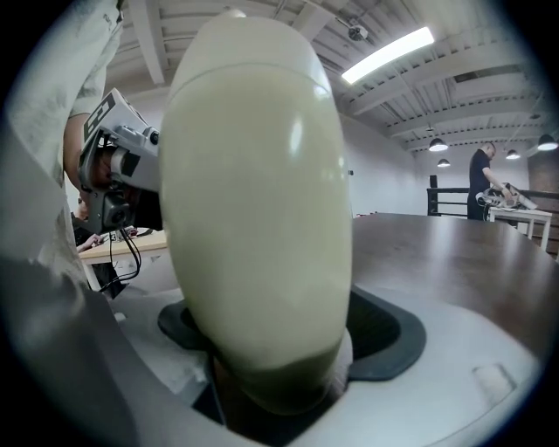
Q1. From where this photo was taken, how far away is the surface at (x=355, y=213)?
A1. 8.1 feet

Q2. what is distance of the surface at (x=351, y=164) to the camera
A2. 7.7 feet

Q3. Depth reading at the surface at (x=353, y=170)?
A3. 7.8 feet

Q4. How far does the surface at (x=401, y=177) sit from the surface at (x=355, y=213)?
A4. 9.3 feet

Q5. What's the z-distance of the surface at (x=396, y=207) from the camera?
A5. 10.6 feet

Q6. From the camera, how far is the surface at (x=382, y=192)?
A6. 9.4 feet

